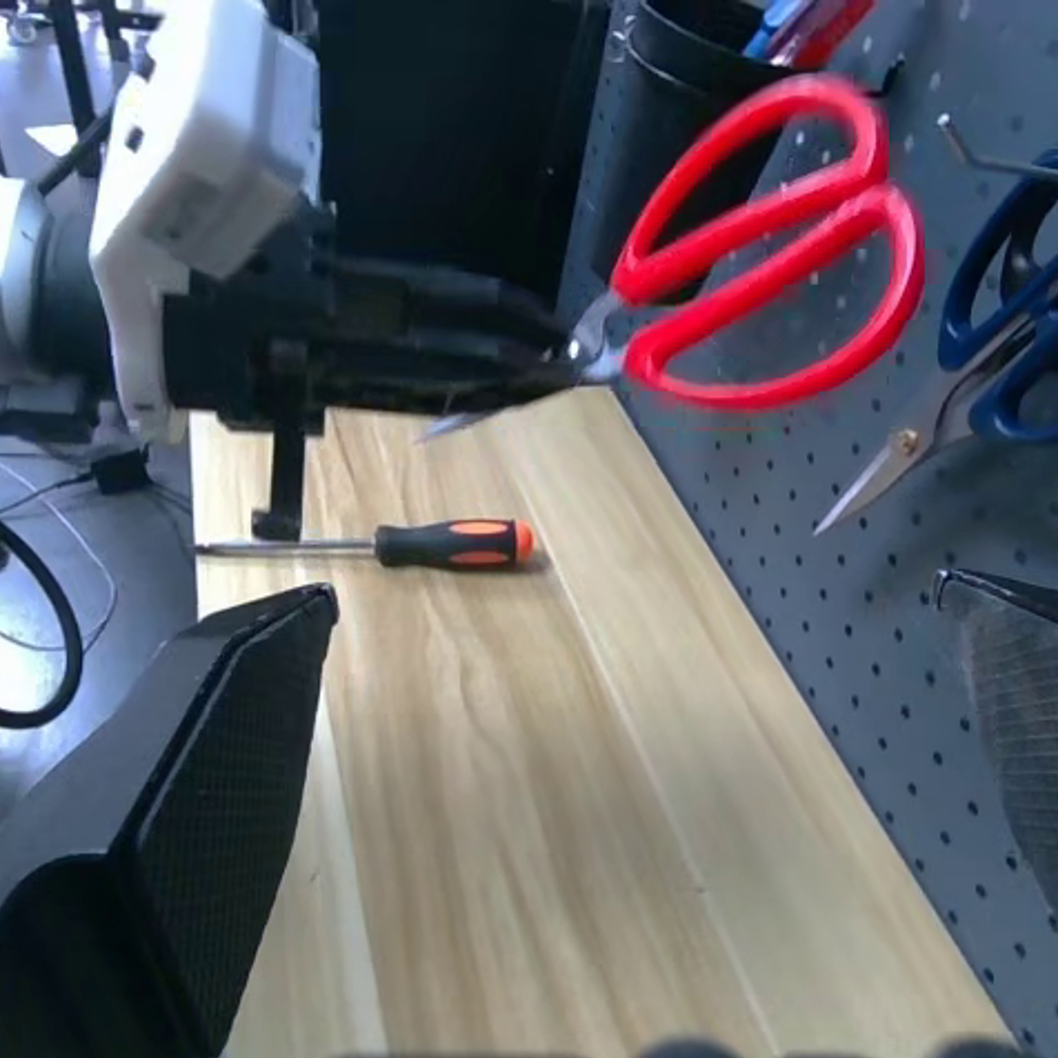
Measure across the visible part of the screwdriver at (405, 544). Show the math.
Actual size: about 16.9 cm
Edges: (205, 544), (534, 544)
Apparent size = 534 - 205 = 329 px
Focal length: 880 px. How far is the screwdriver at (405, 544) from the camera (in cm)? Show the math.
Distance from the camera = focal length * actual size / apparent size = 880 * 16.9 / 329 = 45.2 cm
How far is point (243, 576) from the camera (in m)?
0.435
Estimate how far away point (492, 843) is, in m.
0.358
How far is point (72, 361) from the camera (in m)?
0.213
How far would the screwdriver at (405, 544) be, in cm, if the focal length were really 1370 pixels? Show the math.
Distance from the camera = focal length * actual size / apparent size = 1370 * 16.9 / 329 = 70.4 cm
